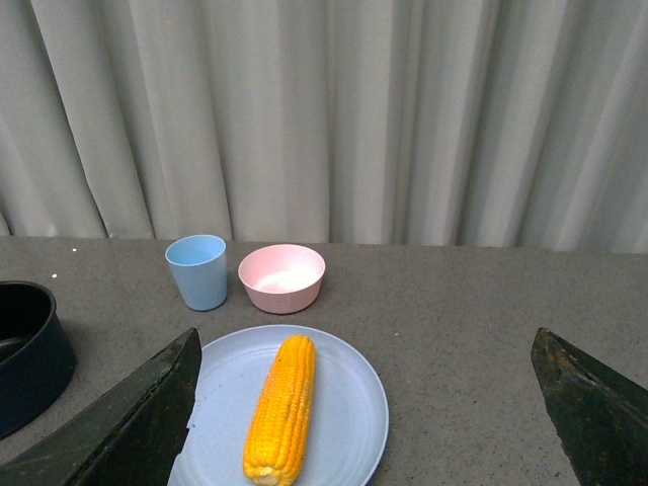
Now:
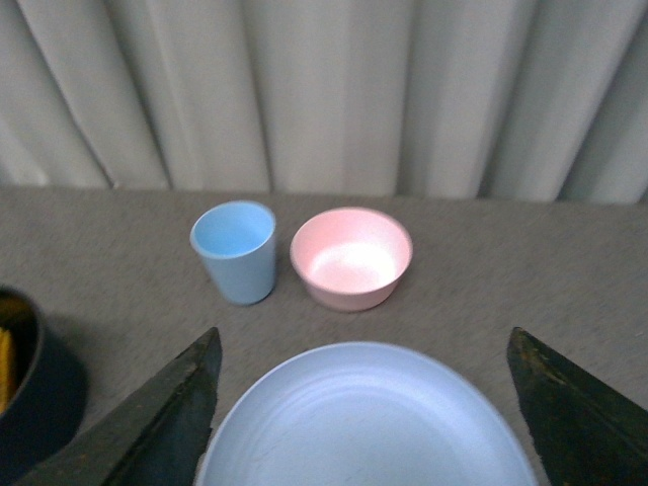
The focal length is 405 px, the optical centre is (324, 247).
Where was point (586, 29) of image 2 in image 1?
[441, 125]
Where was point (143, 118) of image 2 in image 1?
[138, 183]
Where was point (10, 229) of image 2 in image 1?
[22, 265]
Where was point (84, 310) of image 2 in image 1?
[77, 316]
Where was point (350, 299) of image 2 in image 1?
[279, 298]
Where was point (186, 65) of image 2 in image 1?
[172, 144]
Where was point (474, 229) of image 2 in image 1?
[383, 263]
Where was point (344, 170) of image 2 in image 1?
[287, 222]
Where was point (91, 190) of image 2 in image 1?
[91, 239]
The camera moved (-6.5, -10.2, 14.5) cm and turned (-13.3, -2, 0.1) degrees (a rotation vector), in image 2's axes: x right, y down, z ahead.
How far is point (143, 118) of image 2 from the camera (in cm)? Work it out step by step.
Match in image 1: (138, 183)
Lens distortion: small
Without the rotation = (138, 183) rotated by (13.3, 2, -0.1) degrees = (143, 83)
Parallax in y = 83 - 118 = -35 px
Pixels from centre = 83 - 247 = -164 px
Depth = (focal length * move down - pixels from centre * move ahead) / parallax = (405 * (-10.2) - (-164) * 14.5) / (-35) = (-4131 - (-2378)) / (-35) = -1753 / (-35) = 50.1 cm
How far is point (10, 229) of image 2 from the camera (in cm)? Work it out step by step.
Match in image 1: (22, 265)
Lens distortion: small
Without the rotation = (22, 265) rotated by (13.3, 2, -0.1) degrees = (39, 171)
Parallax in y = 171 - 229 = -58 px
Pixels from centre = 171 - 247 = -76 px
Depth = (focal length * move down - pixels from centre * move ahead) / parallax = (405 * (-10.2) - (-76) * 14.5) / (-58) = (-4131 - (-1102)) / (-58) = -3029 / (-58) = 52.2 cm
